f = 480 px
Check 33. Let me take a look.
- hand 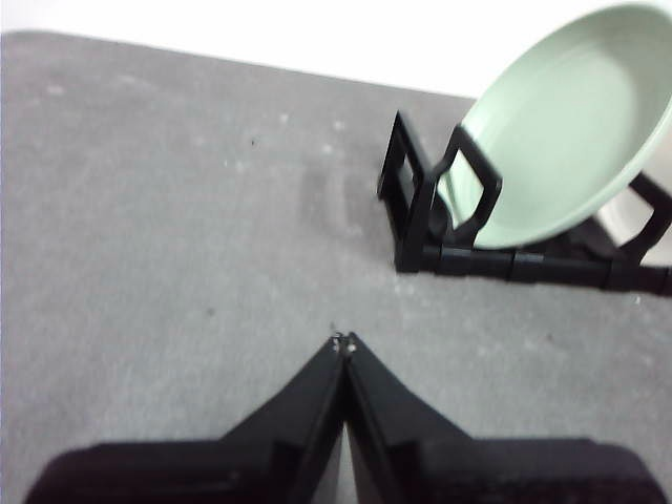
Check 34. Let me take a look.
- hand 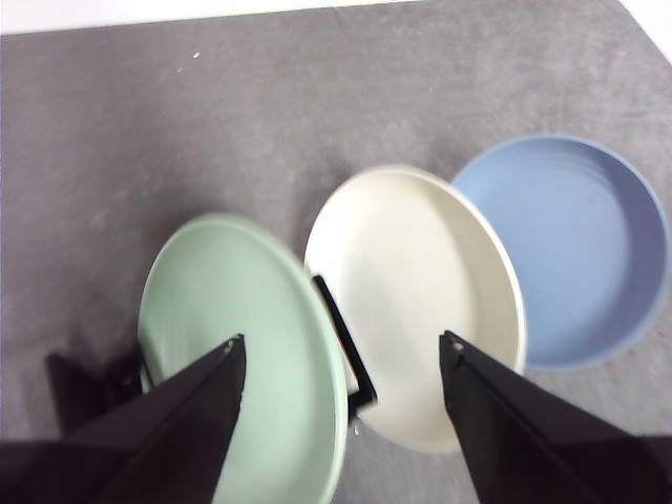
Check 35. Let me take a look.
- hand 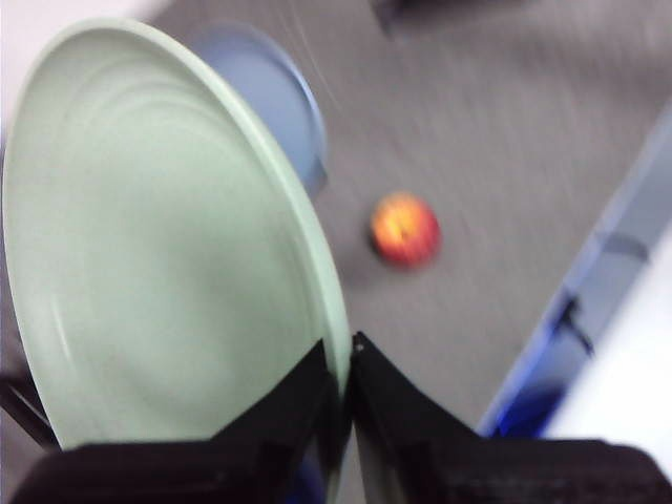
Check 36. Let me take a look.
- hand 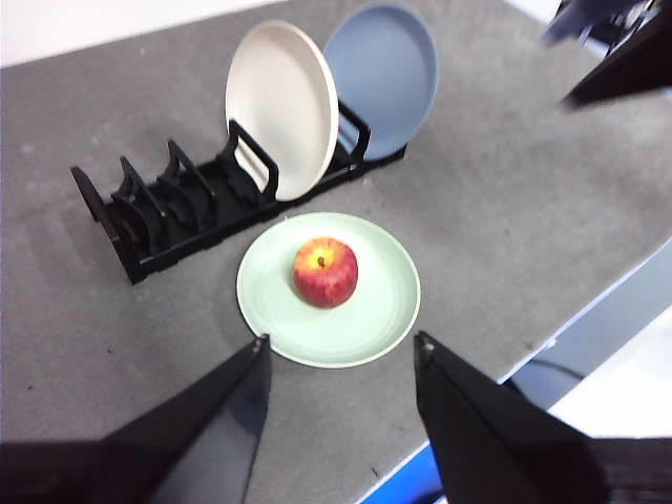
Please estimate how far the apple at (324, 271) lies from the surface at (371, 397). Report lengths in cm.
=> 13.4 cm.
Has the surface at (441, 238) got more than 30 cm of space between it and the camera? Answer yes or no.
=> Yes.
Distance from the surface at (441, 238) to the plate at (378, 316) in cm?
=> 15.1 cm.
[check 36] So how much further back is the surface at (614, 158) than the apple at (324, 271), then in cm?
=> 25.1 cm.
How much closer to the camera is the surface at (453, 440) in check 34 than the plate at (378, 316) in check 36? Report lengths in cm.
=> 19.9 cm.
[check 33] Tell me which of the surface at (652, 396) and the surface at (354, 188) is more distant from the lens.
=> The surface at (354, 188).
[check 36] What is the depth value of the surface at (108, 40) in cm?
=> 79.2 cm.
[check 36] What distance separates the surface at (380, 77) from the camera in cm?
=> 63.4 cm.
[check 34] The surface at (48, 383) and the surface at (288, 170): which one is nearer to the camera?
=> The surface at (48, 383).
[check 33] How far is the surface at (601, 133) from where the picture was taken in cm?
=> 32.8 cm.
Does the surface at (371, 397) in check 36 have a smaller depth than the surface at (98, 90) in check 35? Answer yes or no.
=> No.
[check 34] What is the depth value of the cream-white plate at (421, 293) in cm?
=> 35.8 cm.
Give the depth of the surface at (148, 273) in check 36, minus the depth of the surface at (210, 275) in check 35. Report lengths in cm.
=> 35.6 cm.
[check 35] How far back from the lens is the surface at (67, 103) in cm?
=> 18.9 cm.
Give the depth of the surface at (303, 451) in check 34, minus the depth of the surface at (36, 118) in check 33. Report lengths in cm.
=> -16.3 cm.
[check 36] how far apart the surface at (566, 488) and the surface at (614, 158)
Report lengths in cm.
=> 79.3 cm.
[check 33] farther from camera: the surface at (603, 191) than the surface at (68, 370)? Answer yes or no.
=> Yes.
